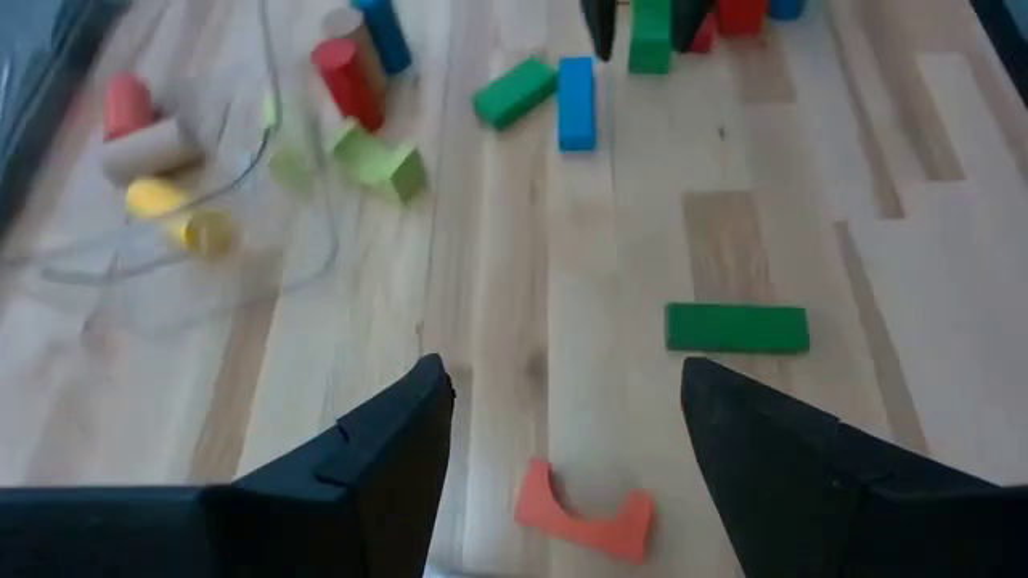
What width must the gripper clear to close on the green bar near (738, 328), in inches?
1.1 inches
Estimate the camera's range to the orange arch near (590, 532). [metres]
0.234 metres
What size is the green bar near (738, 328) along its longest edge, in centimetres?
7.6 centimetres
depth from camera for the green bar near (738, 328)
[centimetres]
28.5 centimetres
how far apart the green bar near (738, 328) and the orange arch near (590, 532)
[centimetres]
13.5 centimetres
